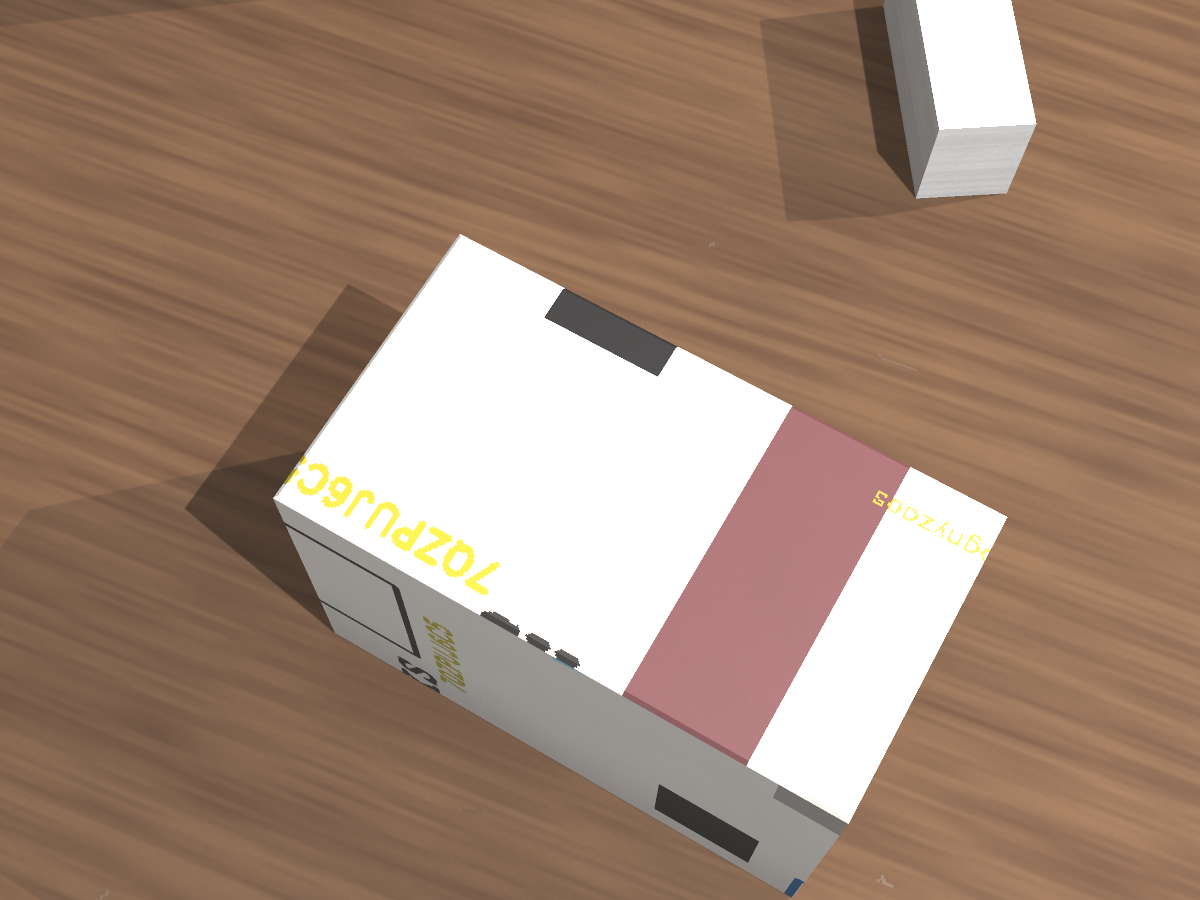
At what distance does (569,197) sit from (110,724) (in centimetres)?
16.7

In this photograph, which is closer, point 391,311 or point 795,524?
point 795,524

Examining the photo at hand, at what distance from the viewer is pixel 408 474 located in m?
0.30

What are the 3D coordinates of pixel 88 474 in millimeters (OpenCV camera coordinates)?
(-119, 6, 392)

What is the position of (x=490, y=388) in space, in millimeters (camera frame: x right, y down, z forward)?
(-20, -11, 309)

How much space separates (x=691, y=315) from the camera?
1.344 ft

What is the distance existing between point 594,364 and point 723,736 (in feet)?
0.24

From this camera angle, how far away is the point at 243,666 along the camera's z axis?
0.37 meters

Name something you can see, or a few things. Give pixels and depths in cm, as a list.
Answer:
- box (632,559): 29.7 cm

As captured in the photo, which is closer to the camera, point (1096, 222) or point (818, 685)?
point (818, 685)

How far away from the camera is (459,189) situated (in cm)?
42.3

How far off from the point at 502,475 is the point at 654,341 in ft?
0.13

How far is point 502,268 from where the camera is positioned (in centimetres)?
31.9

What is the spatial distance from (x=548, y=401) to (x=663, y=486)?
0.087ft

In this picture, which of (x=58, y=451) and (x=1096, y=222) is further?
(x=1096, y=222)

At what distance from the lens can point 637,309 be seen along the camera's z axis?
41.0cm

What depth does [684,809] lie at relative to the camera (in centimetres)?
33.8

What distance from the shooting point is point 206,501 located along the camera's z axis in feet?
1.28
